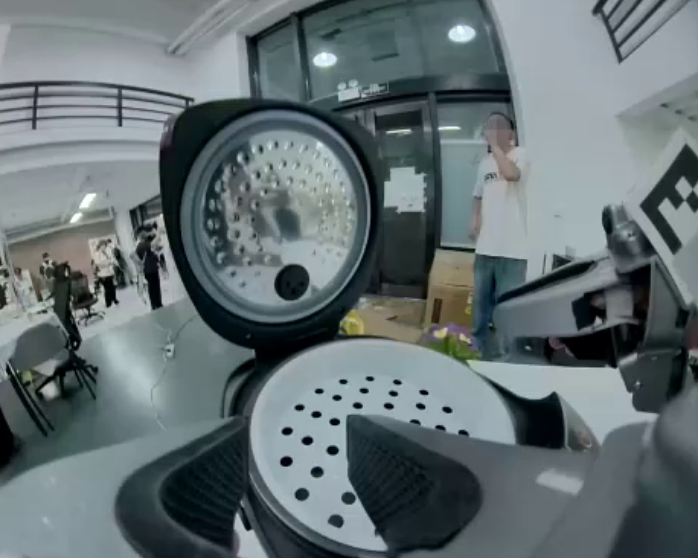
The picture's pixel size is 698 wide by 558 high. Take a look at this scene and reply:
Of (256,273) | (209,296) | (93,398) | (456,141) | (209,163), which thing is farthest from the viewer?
(456,141)

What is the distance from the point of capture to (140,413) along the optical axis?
0.973 meters

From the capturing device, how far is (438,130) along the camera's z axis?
8.168 ft

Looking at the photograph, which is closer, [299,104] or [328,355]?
[299,104]

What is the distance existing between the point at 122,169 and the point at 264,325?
4360 millimetres

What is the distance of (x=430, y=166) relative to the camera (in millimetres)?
2632

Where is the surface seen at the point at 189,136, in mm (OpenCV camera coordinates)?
(-117, -118, 140)

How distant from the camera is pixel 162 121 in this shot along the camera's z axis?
263.0 centimetres

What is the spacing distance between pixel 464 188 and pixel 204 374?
10.730 feet

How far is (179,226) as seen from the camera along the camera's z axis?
159mm

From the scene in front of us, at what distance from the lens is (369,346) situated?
0.271 metres

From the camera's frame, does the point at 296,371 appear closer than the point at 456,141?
Yes

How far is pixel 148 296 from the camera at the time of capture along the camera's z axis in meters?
3.412

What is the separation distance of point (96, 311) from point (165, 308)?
2.382m

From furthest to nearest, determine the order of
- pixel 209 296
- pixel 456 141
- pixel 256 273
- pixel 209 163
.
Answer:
pixel 456 141 > pixel 256 273 > pixel 209 296 > pixel 209 163

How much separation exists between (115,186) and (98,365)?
377.0 cm

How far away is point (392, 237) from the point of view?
3.028 m

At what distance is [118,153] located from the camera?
76.80 inches

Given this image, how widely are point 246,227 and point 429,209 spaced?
2.881 meters

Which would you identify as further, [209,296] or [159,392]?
[159,392]

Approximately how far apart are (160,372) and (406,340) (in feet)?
7.243

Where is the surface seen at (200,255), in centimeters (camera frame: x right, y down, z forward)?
(-13.3, -2.5, 18.1)

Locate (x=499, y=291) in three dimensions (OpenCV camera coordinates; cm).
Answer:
(105.0, 6.7, 153.7)
